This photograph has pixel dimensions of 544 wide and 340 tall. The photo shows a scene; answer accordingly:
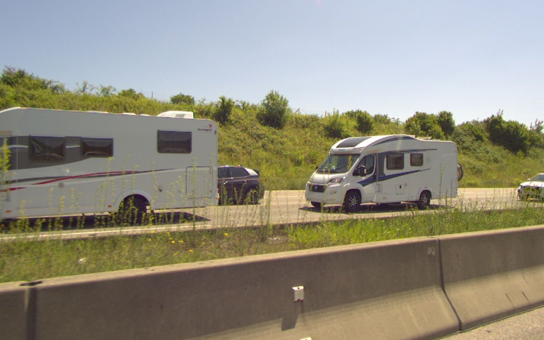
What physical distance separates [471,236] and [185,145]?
26.0 feet

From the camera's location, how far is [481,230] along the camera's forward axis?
4.48 meters

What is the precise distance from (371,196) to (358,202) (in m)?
0.79

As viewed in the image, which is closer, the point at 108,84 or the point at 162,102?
the point at 162,102

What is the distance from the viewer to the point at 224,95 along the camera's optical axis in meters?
35.6

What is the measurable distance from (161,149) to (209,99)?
86.2 ft

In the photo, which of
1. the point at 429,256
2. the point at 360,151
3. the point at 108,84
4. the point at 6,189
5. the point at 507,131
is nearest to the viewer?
the point at 429,256

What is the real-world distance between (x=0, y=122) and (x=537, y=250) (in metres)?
9.94

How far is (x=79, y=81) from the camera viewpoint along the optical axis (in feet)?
104

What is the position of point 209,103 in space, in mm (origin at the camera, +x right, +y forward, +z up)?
(-5839, 35950, 5874)

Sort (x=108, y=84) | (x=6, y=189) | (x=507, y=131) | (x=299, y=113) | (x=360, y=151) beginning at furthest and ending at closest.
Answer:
(x=507, y=131), (x=299, y=113), (x=108, y=84), (x=360, y=151), (x=6, y=189)

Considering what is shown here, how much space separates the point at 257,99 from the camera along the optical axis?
142 ft

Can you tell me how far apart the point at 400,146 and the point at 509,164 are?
45.7 metres

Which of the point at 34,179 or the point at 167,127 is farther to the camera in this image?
the point at 167,127

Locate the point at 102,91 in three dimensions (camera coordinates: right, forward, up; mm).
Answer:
(-14519, 32864, 6458)

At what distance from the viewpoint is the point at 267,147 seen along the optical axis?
112 ft

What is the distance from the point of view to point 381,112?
2203 inches

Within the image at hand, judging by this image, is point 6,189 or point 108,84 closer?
point 6,189

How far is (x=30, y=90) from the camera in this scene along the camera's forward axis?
28074 millimetres

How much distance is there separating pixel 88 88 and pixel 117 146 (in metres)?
25.6

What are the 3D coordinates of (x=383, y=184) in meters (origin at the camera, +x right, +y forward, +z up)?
(4.14, 14.91, -0.51)

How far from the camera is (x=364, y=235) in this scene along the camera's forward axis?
12.8 feet

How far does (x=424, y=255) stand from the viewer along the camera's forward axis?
390 cm
